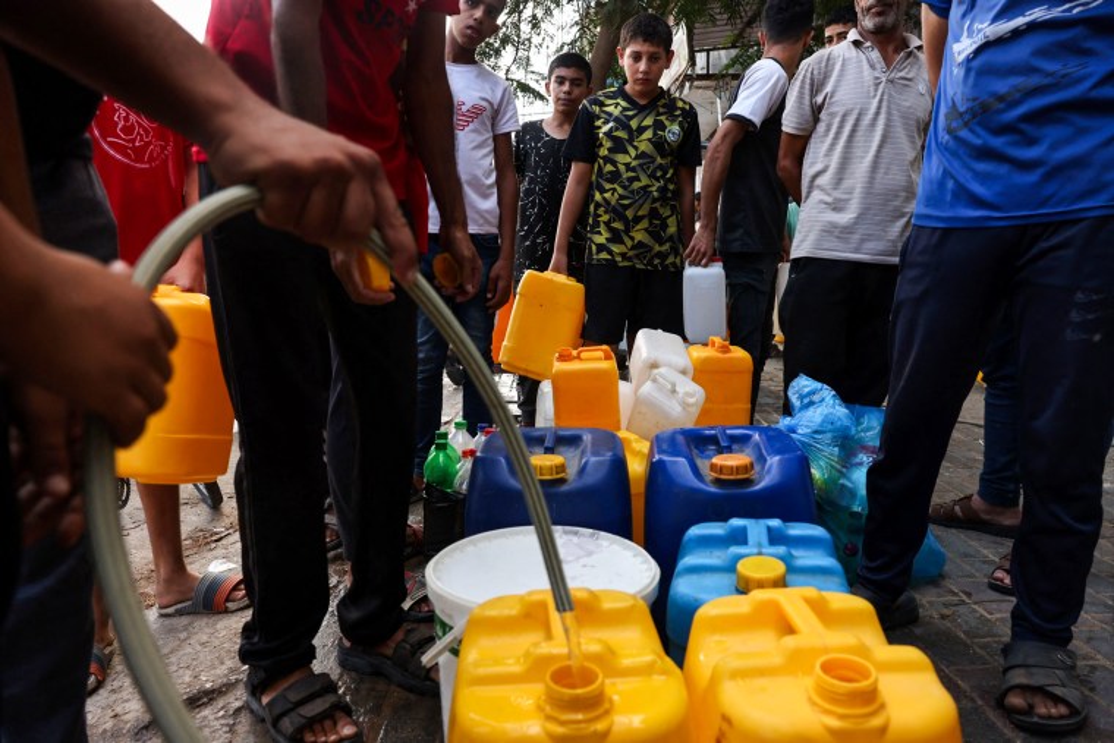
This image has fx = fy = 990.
**Please tell me whether the white plastic bucket @ [525, 573] or the plastic water bottle @ [705, 302] is farther from the camera.
[A] the plastic water bottle
[B] the white plastic bucket**
[A] the plastic water bottle

**What's the minimum gripper opening that fits around the plastic water bottle @ [705, 302]?
[A] 0.5 feet
[B] 1.8 feet
[C] 0.9 feet
[D] 0.2 feet**
[A] 0.5 feet

**Find the distance between the large yellow water container @ [186, 405] and the black sandal @ [396, 663].
[A] 2.1 feet
[B] 1.1 feet
[C] 3.9 feet
[D] 0.6 feet**
[A] 2.1 feet

**Grasp planning: width of the black sandal @ [396, 663]?
[A] 0.3 feet
[B] 0.6 feet
[C] 1.3 feet**
[A] 0.3 feet

**Width across the white plastic bucket @ [525, 573], please.
[A] 0.6 feet
[B] 0.2 feet
[C] 1.1 feet
[D] 0.4 feet**
[C] 1.1 feet

**From the camera's point of view, which is nearer: the black trousers @ [282, 440] or the large yellow water container @ [186, 405]?
[A] the black trousers
[B] the large yellow water container**
[A] the black trousers

**how far away is the blue plastic water container @ [720, 485] from the camera in this shot
[A] 5.7 feet
[B] 3.2 feet
[C] 10.0 feet**
[A] 5.7 feet

